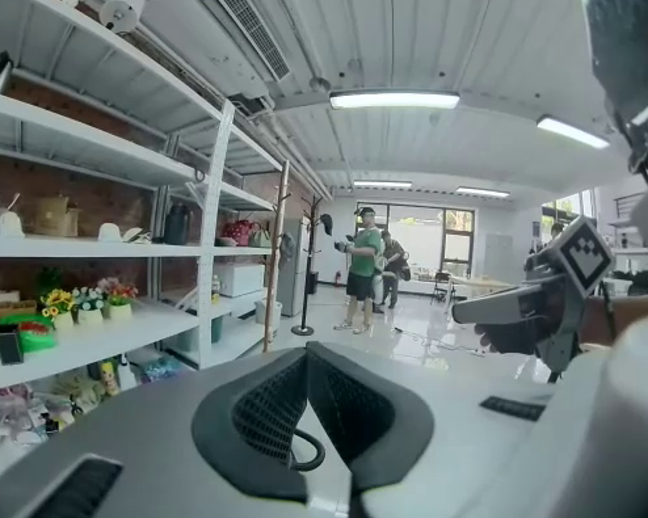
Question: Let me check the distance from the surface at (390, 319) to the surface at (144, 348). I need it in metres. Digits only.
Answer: 3.30

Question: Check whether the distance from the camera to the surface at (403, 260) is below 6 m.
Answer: yes

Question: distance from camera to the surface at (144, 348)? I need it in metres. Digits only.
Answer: 1.10

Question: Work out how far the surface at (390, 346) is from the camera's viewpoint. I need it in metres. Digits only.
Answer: 2.26

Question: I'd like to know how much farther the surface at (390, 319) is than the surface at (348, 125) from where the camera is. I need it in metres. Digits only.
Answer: 0.73

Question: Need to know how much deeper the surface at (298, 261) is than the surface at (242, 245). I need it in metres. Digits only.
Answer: 1.21

